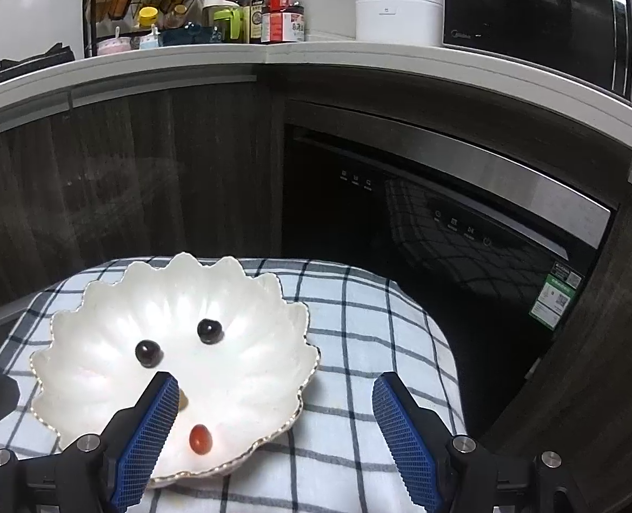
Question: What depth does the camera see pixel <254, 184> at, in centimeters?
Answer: 72.4 cm.

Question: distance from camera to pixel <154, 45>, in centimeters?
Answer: Somewhere near 61.2 cm.

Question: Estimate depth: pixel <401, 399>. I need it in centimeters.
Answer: About 9.4 cm from the camera.

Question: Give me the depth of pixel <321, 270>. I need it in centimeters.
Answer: Maybe 50.1 cm.

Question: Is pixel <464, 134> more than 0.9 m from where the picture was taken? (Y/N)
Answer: N

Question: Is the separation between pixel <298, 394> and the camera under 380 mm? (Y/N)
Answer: Y

